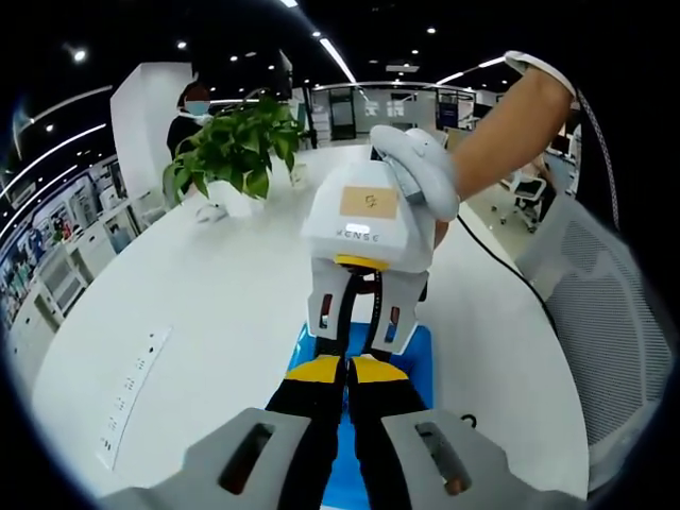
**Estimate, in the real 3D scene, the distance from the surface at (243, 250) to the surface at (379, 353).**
about 38.2 cm

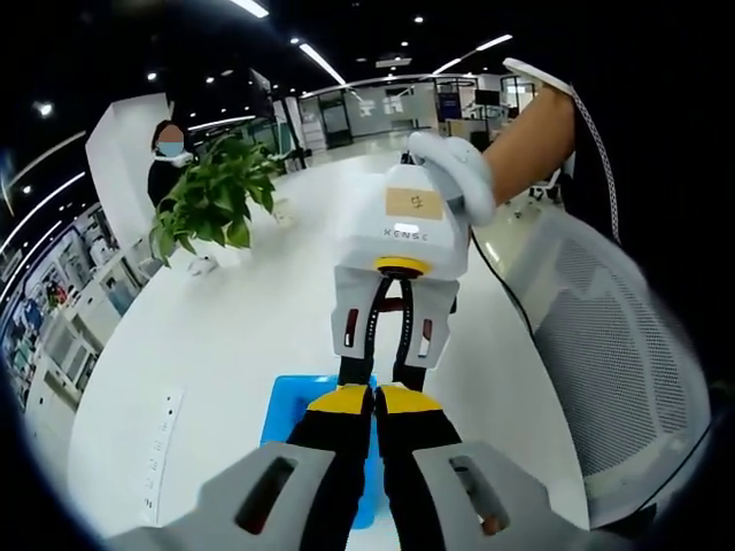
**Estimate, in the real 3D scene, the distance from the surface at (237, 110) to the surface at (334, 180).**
about 512.0 cm

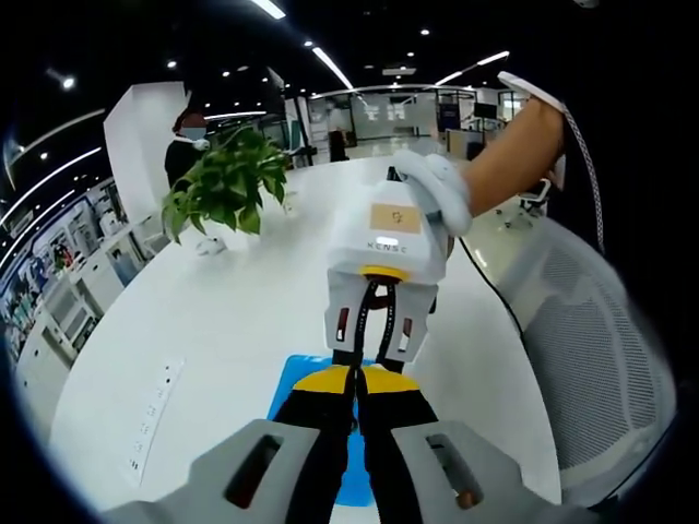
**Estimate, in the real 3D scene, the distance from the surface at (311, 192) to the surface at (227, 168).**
about 55.8 cm

